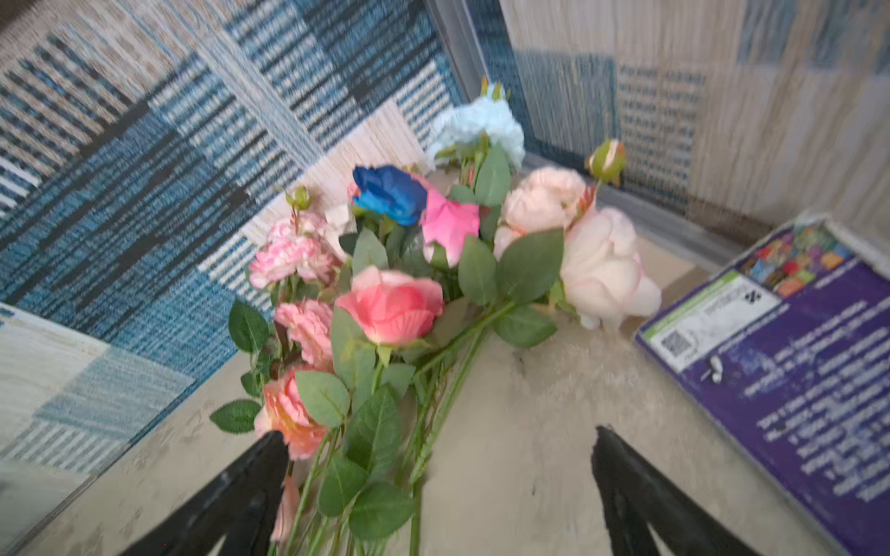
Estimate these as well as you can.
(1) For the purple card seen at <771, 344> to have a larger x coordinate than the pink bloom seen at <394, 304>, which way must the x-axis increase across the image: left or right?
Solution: Right.
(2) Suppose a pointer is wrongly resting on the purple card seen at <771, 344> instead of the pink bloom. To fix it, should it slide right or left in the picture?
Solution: Left.
